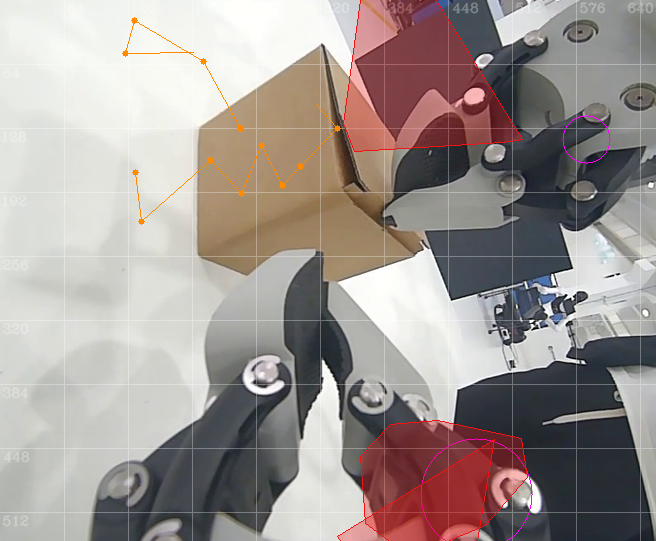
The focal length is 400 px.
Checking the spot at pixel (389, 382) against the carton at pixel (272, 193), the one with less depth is the spot at pixel (389, 382).
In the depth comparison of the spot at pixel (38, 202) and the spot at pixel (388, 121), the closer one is the spot at pixel (38, 202).
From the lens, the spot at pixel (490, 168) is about 15 cm away.
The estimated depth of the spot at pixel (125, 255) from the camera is 16 cm.
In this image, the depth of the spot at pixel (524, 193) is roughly 15 cm.
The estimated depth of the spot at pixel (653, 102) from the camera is 14 cm.
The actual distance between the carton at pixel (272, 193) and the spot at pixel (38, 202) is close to 9 cm.
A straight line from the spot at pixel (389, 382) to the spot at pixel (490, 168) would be 10 cm long.
